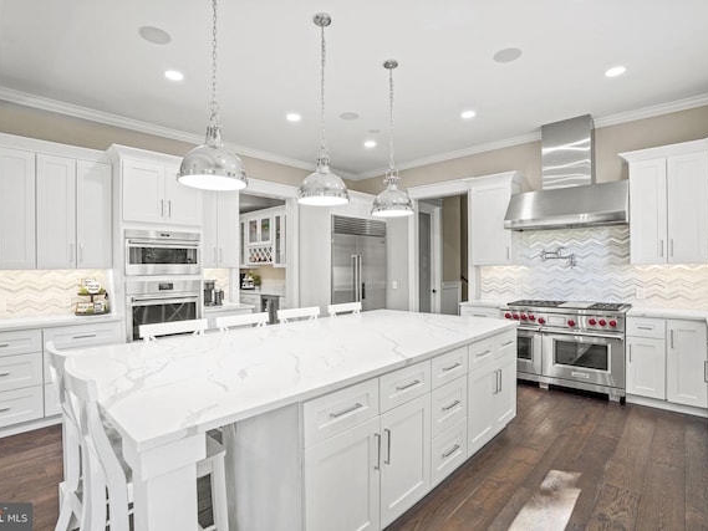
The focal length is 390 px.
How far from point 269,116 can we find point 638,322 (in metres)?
4.19

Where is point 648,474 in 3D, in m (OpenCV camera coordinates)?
(1.89, 1.35, 2.58)

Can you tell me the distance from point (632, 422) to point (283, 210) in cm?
461

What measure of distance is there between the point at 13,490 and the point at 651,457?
4202 mm

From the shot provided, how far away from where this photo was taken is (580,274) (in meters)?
4.60

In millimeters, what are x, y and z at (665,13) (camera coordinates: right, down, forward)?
(1977, -1608, 2560)

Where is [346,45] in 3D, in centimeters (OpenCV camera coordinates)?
(-6, -160, 286)

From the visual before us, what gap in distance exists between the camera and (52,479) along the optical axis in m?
2.49

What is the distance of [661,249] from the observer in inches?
152

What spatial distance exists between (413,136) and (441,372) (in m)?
3.38

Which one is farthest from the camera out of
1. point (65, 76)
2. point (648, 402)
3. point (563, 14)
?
point (648, 402)

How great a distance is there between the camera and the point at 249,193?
4.96 metres

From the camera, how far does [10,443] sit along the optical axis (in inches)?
119

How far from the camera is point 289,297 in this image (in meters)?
5.30

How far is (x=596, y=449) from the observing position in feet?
9.62

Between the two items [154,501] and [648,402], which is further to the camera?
[648,402]

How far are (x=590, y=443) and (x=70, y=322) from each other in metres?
4.35

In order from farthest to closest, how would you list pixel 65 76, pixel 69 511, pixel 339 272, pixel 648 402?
1. pixel 339 272
2. pixel 648 402
3. pixel 65 76
4. pixel 69 511

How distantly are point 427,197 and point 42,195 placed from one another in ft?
14.3

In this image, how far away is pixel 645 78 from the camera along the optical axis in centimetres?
345

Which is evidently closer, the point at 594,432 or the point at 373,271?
the point at 594,432

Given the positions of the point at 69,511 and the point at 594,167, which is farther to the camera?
the point at 594,167

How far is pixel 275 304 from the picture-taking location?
617 centimetres
